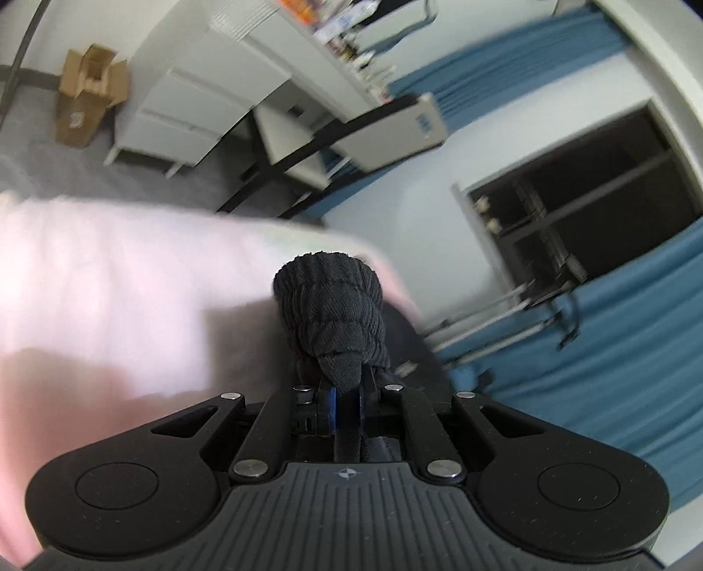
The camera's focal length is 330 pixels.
Behind the spot at <96, 182>, at a greater camera distance, sits the spot at <460, 319>, by 24.6 in.
Seen from the camera, the pale pink bed cover near <110, 281> lies at a depth of 7.2 in.
The camera's distance to the spot at <587, 329> comes out to 49.8 in.
Relative to the camera, the spot at <214, 139> sits at a depth of 38.8 in.
